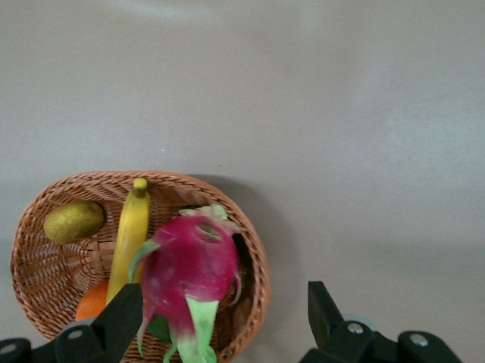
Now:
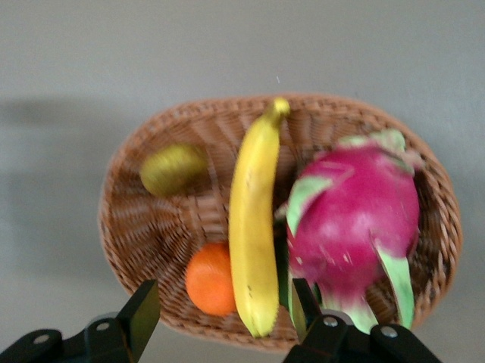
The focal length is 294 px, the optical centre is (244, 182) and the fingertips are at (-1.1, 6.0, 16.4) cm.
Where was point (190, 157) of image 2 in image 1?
[84, 214]
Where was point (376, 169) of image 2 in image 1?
[191, 236]
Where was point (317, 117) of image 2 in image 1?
[177, 189]
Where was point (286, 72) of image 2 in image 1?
[169, 146]
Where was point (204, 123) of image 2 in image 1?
[97, 188]
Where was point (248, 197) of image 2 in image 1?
[122, 248]
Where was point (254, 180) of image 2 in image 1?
[127, 235]
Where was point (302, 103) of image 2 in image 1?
[163, 179]
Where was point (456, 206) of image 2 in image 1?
[264, 261]
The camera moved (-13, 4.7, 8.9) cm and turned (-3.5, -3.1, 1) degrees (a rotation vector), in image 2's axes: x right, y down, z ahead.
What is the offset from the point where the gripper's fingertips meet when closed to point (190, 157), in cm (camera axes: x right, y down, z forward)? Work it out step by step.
Same point in image 1: (84, 214)
Lens distortion: small
Corrected for the turn = (84, 214) rotated by (3.5, 3.1, -1) degrees = (105, 198)
Disparity in x = 105 - 190 = -85 px
Pixels from centre = 105 - 244 = -139 px
Depth = (focal length * move right - pixels from centre * move ahead) / disparity = (294 * (-13) - (-139) * 8.9) / (-85) = (-3822 - (-1237.1)) / (-85) = -2584.9 / (-85) = 30.4 cm
Right of the camera = (x - centre x) * depth / focal length = (190 - 244) * 30.4 / 294 = -5.6 cm
Down from the camera = (y - centre y) * depth / focal length = (157 - 182) * 30.4 / 294 = -2.6 cm
From the fingertips = (right, down, depth) - fingertips = (-5.6, -2.6, 30.4) - (-1.1, 6.0, 16.4) = (-4.5, -8.6, 14.0) cm
Would the fingertips close on that exact spot? no
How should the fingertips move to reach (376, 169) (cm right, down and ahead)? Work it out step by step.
Same point in image 1: (191, 236)
Lens distortion: small
Corrected for the turn = (191, 236) rotated by (3.5, 3.1, -1) degrees = (208, 218)
Disparity in x = 208 - 376 = -168 px
Pixels from centre = 208 - 244 = -36 px
Depth = (focal length * move right - pixels from centre * move ahead) / disparity = (294 * (-13) - (-36) * 8.9) / (-168) = (-3822 - (-320.4)) / (-168) = -3501.6 / (-168) = 20.8 cm
Right of the camera = (x - centre x) * depth / focal length = (376 - 244) * 20.8 / 294 = 9.3 cm
Down from the camera = (y - centre y) * depth / focal length = (169 - 182) * 20.8 / 294 = -0.9 cm
From the fingertips = (right, down, depth) - fingertips = (9.3, -0.9, 20.8) - (-1.1, 6.0, 16.4) = (10.4, -6.9, 4.4) cm
Would the fingertips close on that exact spot? no
